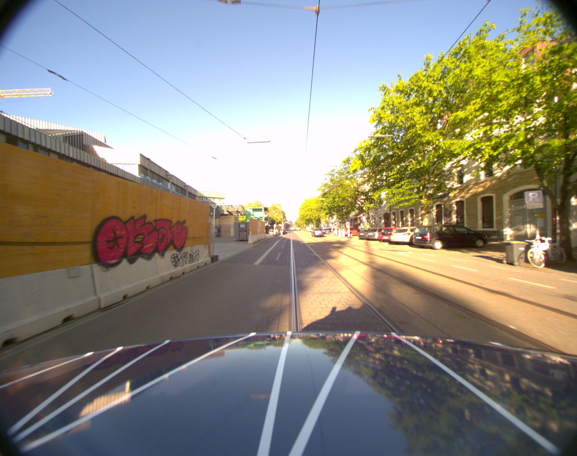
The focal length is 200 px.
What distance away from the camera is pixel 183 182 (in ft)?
191

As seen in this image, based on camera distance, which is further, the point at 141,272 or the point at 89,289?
the point at 141,272

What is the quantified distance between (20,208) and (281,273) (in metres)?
6.34

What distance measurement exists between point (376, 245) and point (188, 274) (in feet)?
51.6

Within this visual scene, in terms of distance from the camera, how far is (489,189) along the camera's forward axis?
602 inches

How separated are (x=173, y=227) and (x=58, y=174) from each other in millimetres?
3632

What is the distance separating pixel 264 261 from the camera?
1095 centimetres

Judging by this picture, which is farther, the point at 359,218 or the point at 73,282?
the point at 359,218

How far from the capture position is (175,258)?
24.4 feet

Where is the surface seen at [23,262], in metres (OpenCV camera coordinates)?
(-4.31, 0.52, 3.28)

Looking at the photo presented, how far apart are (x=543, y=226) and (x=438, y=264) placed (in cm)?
1012

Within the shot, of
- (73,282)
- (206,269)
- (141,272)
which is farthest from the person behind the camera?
(206,269)

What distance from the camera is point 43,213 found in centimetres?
351

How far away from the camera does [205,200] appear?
241 feet

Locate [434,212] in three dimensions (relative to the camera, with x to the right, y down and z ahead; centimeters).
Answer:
(1516, -181, 2115)

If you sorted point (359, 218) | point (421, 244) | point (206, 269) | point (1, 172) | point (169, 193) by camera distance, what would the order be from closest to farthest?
point (1, 172), point (206, 269), point (421, 244), point (359, 218), point (169, 193)

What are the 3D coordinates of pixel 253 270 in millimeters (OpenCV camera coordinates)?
(-1503, 1700, 8505)

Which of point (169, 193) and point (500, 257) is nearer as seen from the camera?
point (500, 257)

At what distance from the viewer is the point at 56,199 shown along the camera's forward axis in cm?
368

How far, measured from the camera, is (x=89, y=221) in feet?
14.2

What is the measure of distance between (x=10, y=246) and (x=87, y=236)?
1.13 metres

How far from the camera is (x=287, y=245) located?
65.1ft

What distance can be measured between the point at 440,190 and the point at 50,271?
2247cm
